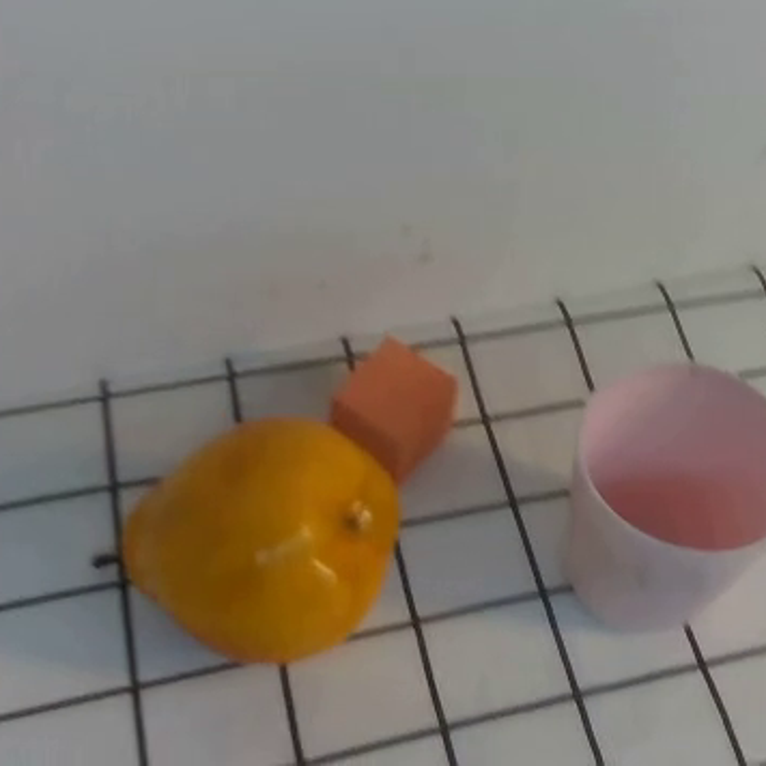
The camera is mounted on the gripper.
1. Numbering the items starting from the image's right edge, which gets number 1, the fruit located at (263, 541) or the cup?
the cup
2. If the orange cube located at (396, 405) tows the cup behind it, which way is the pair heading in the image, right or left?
left
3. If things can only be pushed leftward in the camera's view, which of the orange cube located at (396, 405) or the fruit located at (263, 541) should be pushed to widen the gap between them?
the fruit
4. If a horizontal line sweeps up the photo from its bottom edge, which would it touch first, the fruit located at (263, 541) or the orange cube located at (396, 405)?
the fruit
